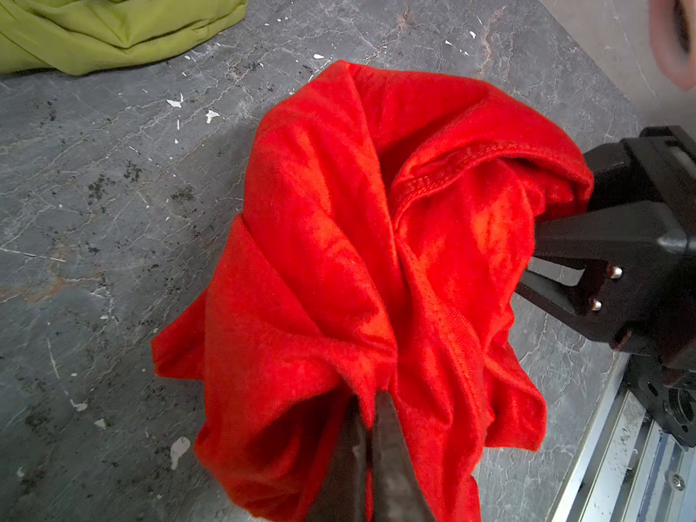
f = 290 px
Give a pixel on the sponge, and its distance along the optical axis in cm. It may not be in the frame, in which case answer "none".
none
